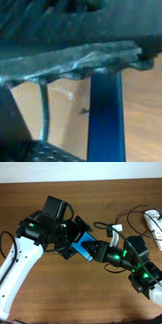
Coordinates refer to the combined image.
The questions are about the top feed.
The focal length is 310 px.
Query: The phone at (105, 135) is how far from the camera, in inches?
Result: Approximately 3 in.
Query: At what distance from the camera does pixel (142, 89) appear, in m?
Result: Around 0.57 m.
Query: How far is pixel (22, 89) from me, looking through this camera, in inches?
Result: Roughly 34 in.
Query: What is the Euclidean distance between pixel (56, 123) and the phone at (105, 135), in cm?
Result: That's roughly 83 cm.
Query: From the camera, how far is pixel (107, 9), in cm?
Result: I'd estimate 6 cm.
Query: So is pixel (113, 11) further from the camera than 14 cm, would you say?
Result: no
